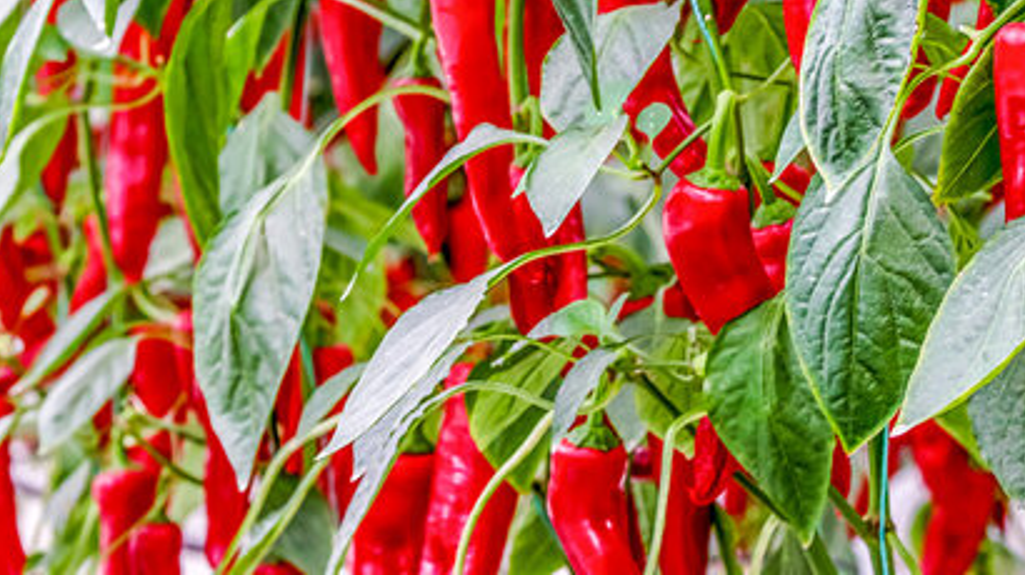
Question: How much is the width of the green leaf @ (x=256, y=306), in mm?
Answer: 47 mm

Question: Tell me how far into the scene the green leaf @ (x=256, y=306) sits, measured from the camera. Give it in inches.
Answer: 45.7 in

